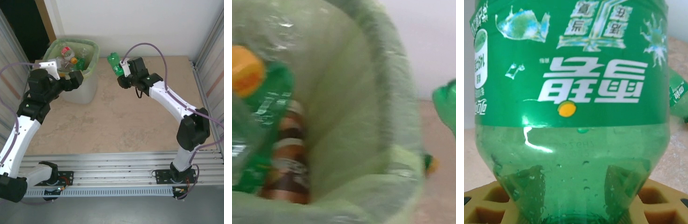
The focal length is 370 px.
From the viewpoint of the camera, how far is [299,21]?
0.326 metres

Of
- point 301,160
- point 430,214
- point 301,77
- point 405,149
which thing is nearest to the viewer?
point 405,149

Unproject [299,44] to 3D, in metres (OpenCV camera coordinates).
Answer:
(-0.039, -0.061, 0.337)

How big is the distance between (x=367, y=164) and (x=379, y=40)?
0.377ft

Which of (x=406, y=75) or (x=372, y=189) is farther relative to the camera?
(x=406, y=75)

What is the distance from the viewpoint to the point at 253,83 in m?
0.228

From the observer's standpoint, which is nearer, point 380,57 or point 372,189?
point 372,189

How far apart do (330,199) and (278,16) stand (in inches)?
8.03

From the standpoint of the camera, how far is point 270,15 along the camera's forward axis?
32.6cm

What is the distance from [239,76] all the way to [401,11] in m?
0.470

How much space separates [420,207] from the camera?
58.1 cm

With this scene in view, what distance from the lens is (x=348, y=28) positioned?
12.58 inches

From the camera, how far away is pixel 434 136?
72.6 cm

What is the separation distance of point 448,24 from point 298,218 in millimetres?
601

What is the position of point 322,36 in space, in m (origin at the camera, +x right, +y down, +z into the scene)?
(-0.019, -0.068, 0.331)

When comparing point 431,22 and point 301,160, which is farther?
point 431,22

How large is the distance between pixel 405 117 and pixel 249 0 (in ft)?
0.598

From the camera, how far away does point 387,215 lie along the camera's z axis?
0.539 feet

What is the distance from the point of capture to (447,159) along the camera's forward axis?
690mm

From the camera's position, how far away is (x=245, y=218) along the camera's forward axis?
0.458ft

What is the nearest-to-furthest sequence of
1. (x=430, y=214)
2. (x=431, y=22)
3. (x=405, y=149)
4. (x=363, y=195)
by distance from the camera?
(x=363, y=195)
(x=405, y=149)
(x=430, y=214)
(x=431, y=22)

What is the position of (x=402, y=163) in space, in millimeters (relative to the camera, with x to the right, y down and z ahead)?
(31, 28, 193)

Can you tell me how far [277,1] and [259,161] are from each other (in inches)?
5.53
